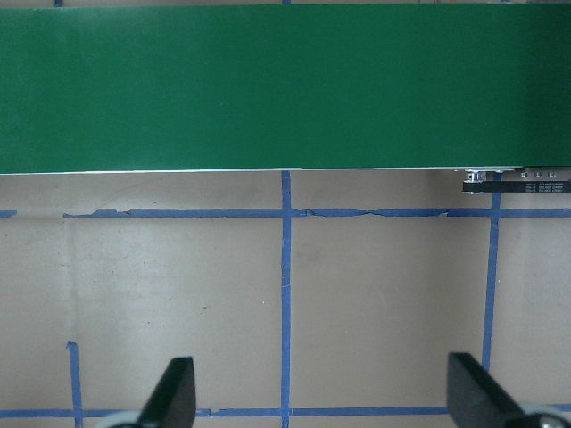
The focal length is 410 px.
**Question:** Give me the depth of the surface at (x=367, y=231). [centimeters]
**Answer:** About 47.4 centimeters.

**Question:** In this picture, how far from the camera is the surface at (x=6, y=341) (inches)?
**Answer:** About 19.0 inches.

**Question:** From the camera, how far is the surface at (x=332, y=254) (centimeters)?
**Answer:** About 47.6 centimeters.

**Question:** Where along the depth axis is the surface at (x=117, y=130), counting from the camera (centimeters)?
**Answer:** About 38.2 centimeters.

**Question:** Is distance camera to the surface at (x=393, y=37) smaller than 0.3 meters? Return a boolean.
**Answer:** False

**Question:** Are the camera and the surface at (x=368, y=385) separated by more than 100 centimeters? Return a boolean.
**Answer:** False

